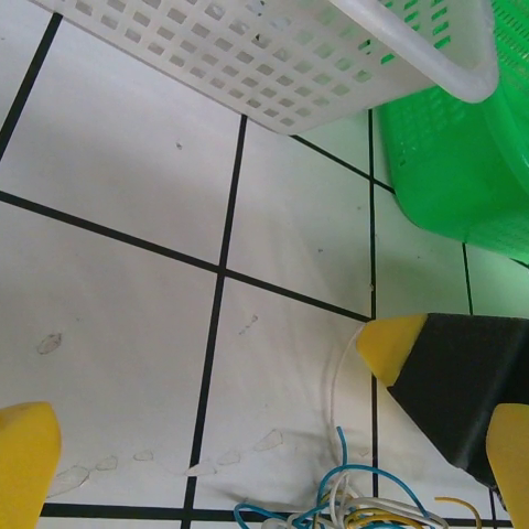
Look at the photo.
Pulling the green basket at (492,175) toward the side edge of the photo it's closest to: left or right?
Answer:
Right
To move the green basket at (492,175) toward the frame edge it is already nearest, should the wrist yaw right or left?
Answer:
Left
